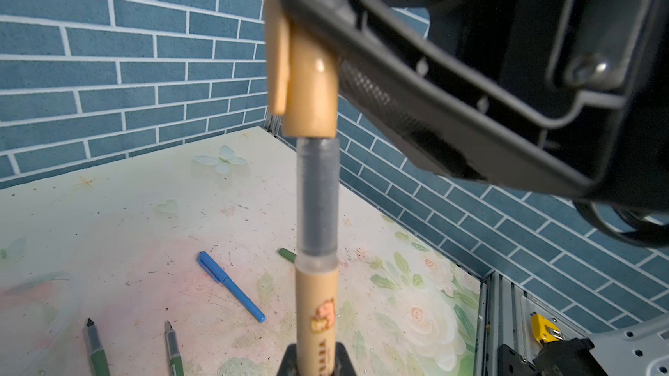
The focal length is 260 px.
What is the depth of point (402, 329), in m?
0.43
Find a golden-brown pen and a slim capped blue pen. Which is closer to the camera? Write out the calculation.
Golden-brown pen: pixel (315, 312), depth: about 7.0 cm
Slim capped blue pen: pixel (230, 286), depth: about 37.9 cm
Comparison: 7.0 < 37.9
Closer to the camera: golden-brown pen
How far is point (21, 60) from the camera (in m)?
0.33
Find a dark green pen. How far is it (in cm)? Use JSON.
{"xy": [101, 364], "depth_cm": 26.9}
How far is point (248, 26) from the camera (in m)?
0.56
